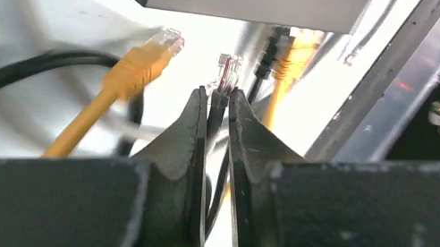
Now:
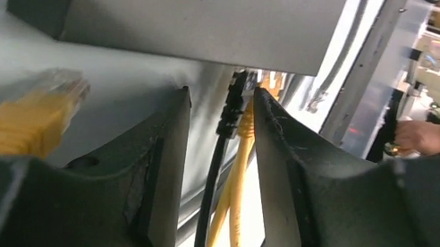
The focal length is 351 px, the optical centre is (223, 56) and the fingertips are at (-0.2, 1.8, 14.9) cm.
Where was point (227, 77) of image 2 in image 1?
[268, 30]
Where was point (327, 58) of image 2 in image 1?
[367, 18]
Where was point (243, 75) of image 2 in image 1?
[279, 31]
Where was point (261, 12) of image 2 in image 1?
out of view
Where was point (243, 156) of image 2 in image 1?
[276, 94]
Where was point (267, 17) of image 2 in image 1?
out of view
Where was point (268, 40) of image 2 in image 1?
[303, 4]
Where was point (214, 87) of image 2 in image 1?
[257, 36]
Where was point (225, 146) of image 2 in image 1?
[259, 84]
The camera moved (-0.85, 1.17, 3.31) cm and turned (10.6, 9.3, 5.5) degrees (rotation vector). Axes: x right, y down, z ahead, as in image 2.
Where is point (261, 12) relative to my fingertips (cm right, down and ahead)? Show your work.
Match in image 1: out of view, so can't triangulate
Estimated depth ≈ 13.3 cm
Right of the camera = (x − centre x) × depth ÷ focal length = (261 − 223) × 13.3 ÷ 351 = 1.4 cm
Down from the camera = (y − centre y) × depth ÷ focal length = (12 − 56) × 13.3 ÷ 351 = -1.7 cm
Offset = (right, down, depth) − fingertips = (1.4, -1.7, 13.3) − (-0.2, 1.8, 14.9) = (1.6, -3.5, -1.6) cm
Between the fingers? no
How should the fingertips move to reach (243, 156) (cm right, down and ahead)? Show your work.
Match in image 1: (276, 94)
Lens distortion: small
Corrected for the turn = (276, 94) rotated by (-10.6, -9.3, -5.5) degrees = (226, 158)
Shift in x = 226 − 243 = -17 px
Pixels from centre = 226 − 223 = 3 px
Depth = (focal length × move right − pixels from centre × move ahead) ÷ shift = (351 × (-0.85) − 3 × 3.31) ÷ (-17) = (-298.35 − 9.93) ÷ (-17) = -308.28 ÷ (-17) = 18.1 cm
Right of the camera = (x − centre x) × depth ÷ focal length = (243 − 223) × 18.1 ÷ 351 = 1.0 cm
Down from the camera = (y − centre y) × depth ÷ focal length = (156 − 56) × 18.1 ÷ 351 = 5.2 cm
Offset = (right, down, depth) − fingertips = (1.0, 5.2, 18.1) − (-0.2, 1.8, 14.9) = (1.2, 3.4, 3.2) cm
Between the fingers? no
